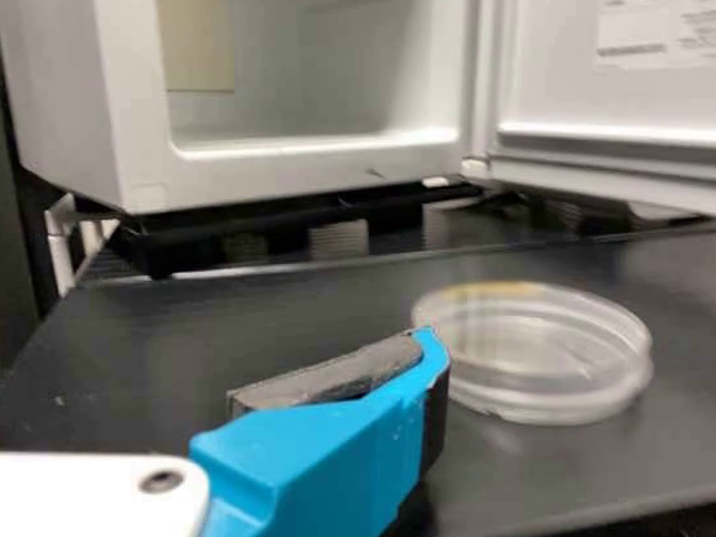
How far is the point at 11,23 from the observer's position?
48.8cm

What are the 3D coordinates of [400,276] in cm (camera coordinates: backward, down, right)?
(-37.7, 0.5, 2.8)

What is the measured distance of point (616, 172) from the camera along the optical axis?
0.410m

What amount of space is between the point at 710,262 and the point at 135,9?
39.9 centimetres

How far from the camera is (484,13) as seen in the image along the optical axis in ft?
1.680

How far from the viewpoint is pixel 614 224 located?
1.638 feet

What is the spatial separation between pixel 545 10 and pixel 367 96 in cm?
25.6

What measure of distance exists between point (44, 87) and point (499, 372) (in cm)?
42.6

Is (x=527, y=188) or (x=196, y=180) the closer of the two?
(x=196, y=180)

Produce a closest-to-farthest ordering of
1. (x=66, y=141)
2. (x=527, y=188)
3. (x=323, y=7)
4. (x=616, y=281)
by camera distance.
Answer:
1. (x=616, y=281)
2. (x=66, y=141)
3. (x=527, y=188)
4. (x=323, y=7)

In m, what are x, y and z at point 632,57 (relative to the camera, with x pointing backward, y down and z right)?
(-0.390, -0.140, 0.182)

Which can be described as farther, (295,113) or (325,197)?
(295,113)

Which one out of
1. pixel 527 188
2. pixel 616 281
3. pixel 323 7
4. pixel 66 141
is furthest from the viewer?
pixel 323 7

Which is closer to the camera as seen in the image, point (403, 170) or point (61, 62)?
point (61, 62)

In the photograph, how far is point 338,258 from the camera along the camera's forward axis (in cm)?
42.4

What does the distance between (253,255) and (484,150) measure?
254 millimetres

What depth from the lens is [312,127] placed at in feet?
2.493

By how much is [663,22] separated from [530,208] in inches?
9.26

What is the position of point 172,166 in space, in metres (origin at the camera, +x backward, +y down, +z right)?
(-0.390, -0.068, -0.124)

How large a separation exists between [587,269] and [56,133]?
1.325ft

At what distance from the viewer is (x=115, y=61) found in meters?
0.353

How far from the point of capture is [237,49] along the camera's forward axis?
71.5 centimetres

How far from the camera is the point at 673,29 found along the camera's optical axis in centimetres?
36.0
